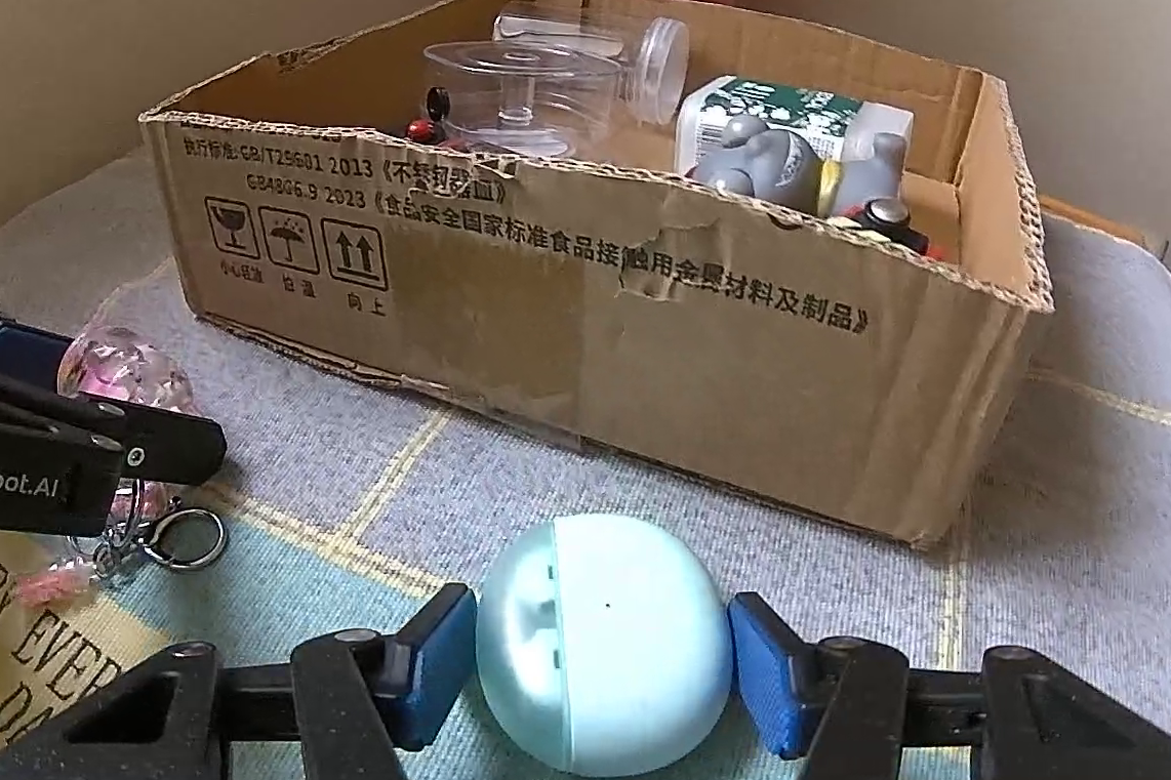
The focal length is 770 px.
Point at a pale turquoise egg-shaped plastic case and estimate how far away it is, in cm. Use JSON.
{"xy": [606, 644], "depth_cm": 12.4}
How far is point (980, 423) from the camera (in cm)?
14.9
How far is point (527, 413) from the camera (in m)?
0.203
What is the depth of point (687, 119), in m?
0.266
